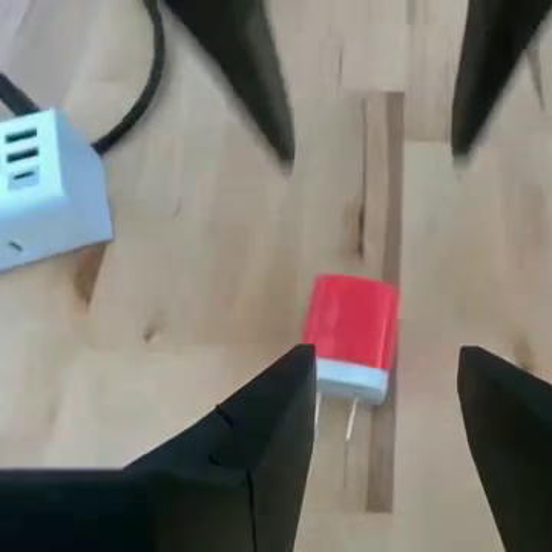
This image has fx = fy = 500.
Q1. Are my finger tips less than 28 mm off from the small red-and-white charger block at (353,333)? (yes/no)
A1. no

